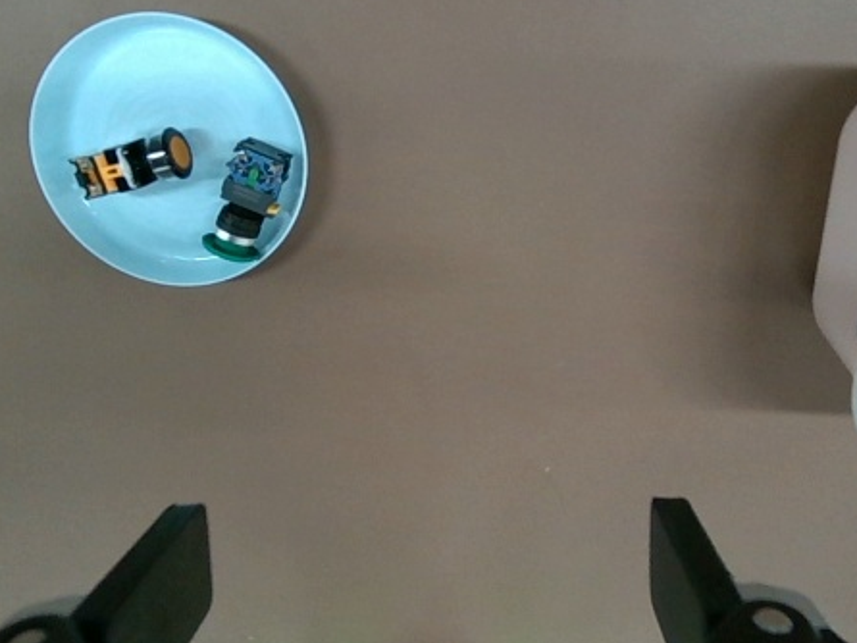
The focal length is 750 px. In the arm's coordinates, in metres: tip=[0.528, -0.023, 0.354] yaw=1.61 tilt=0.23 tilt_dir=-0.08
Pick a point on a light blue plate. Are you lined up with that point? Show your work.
Light blue plate: at (135, 76)
Where the gripper would land: (480, 156)
Error right in the image ≈ -0.229 m
Error up in the image ≈ 0.058 m
Image right, in the arm's axes = (cos(yaw), sin(yaw)) = (cos(1.61), sin(1.61)) = (-0.039, 0.999)
Image up, in the arm's axes = (-sin(yaw), cos(yaw)) = (-0.999, -0.039)
Move = error right * image right + error up * image up = -0.229 * (-0.039, 0.999) + 0.058 * (-0.999, -0.039) = (-0.049, -0.231) m
Target = tip + move = (0.528, -0.023) + (-0.049, -0.231) = (0.479, -0.254) m
Length of the move = sqrt((-0.049)^2 + (-0.231)^2) = 0.236 m
Lined up (within 0.02 m)? 0.236 >= 0.02, so no
